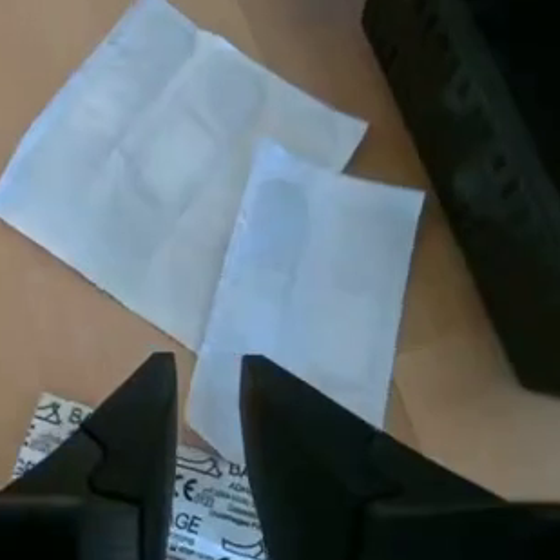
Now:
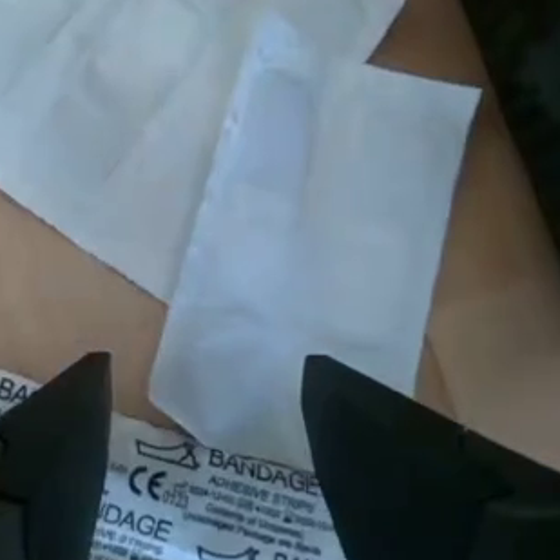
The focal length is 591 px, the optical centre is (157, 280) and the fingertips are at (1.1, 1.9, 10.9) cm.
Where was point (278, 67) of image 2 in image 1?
[275, 178]
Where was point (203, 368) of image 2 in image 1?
[223, 400]
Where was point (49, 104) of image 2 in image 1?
[107, 203]
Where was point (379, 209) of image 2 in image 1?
[350, 281]
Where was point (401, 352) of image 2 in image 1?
[373, 390]
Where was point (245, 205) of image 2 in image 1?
[253, 277]
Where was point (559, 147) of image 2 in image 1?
[479, 234]
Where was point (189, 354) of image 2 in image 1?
[213, 390]
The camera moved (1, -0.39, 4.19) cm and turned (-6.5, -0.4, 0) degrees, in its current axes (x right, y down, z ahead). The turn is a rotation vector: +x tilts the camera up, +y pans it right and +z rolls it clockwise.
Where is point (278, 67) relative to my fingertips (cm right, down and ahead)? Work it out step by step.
Same point in image 1: (275, 178)
Lens distortion: small
Without the rotation = (275, 178) rotated by (6.5, 0.4, 0) degrees = (283, 107)
Disparity in y = 107 - 67 = 40 px
Pixels from centre = 107 - 280 = -173 px
Depth = (focal length · move down - pixels from centre · move ahead) / disparity = (591 · (-0.39) - (-173) · 4.19) / 40 = (-230.49 - (-724.87)) / 40 = 494.38 / 40 = 12.4 cm
Right of the camera = (x - centre x) · depth / focal length = (278 - 157) · 12.4 / 591 = 2.5 cm
Down from the camera = (y - centre y) · depth / focal length = (67 - 280) · 12.4 / 591 = -4.5 cm
Offset = (right, down, depth) - fingertips = (2.5, -4.5, 12.4) - (1.1, 1.9, 10.9) = (1.4, -6.4, 1.5) cm
Is that point where the fingertips would close? no
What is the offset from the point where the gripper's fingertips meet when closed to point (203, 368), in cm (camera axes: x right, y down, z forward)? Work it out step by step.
Same point in image 1: (223, 400)
Lens distortion: small
Without the rotation = (223, 400) rotated by (6.5, 0.4, 0) degrees = (226, 332)
Disparity in y = 332 - 368 = -36 px
Pixels from centre = 332 - 280 = 52 px
Depth = (focal length · move down - pixels from centre · move ahead) / disparity = (591 · (-0.39) - 52 · 4.19) / (-36) = (-230.49 - 217.88) / (-36) = -448.37 / (-36) = 12.5 cm
Right of the camera = (x - centre x) · depth / focal length = (203 - 157) · 12.5 / 591 = 1.0 cm
Down from the camera = (y - centre y) · depth / focal length = (368 - 280) · 12.5 / 591 = 1.9 cm
Offset = (right, down, depth) - fingertips = (1.0, 1.9, 12.5) - (1.1, 1.9, 10.9) = (-0.1, 0.0, 1.6) cm
Is that point where the fingertips would close? maybe
